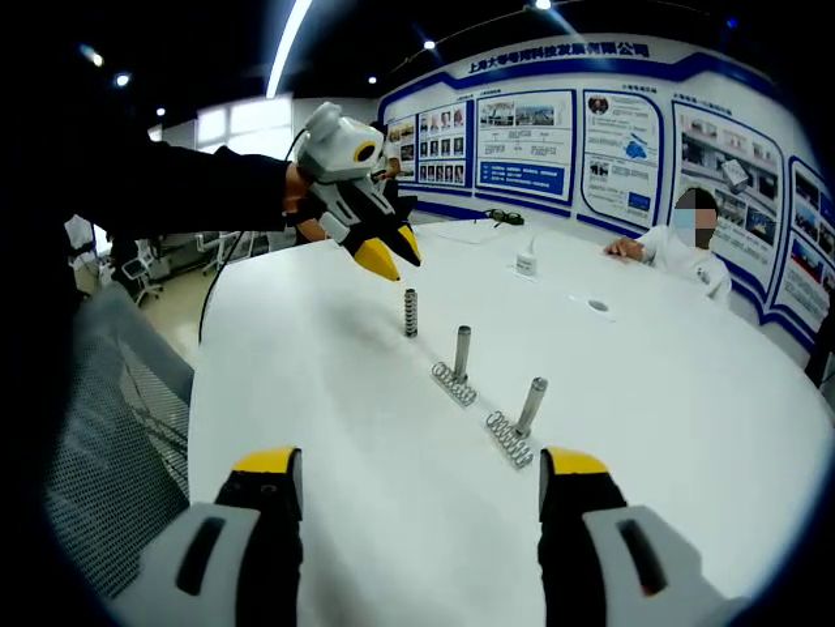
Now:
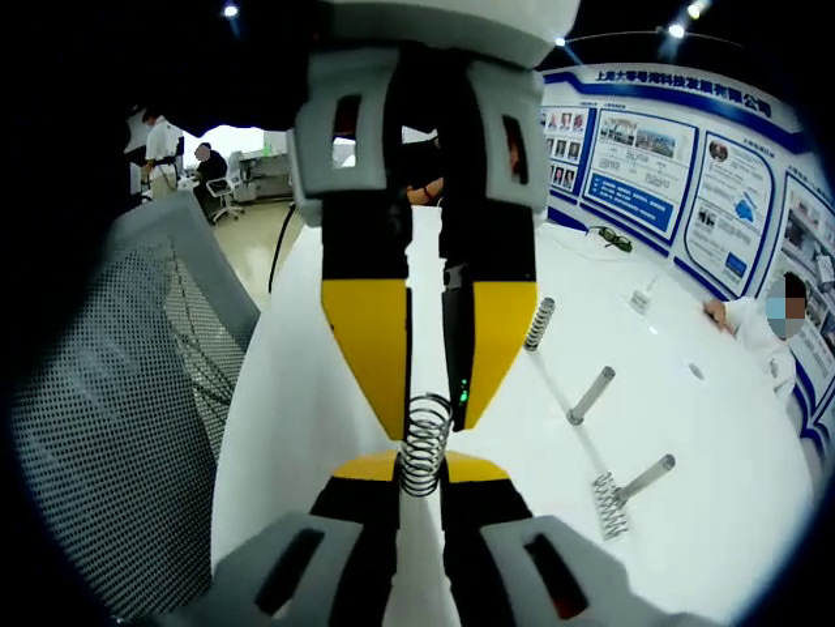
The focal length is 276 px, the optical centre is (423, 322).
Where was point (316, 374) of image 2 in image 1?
[243, 402]
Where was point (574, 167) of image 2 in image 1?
[462, 161]
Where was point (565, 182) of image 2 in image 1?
[456, 177]
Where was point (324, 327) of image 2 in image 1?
[243, 366]
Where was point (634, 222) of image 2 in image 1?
[530, 195]
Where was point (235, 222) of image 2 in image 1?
[157, 301]
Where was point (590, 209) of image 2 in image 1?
[485, 196]
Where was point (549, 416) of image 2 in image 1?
[433, 382]
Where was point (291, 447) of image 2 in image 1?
[236, 457]
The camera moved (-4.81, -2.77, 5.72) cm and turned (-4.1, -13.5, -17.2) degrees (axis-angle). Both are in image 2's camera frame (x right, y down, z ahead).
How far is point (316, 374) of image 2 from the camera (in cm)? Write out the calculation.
Match in image 1: (243, 402)
Lens distortion: too large to triangulate
Depth by eye ≈ 20.7 cm
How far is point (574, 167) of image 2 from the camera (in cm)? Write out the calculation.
Match in image 1: (462, 161)
Lens distortion: too large to triangulate
Depth by eye ≈ 227.4 cm
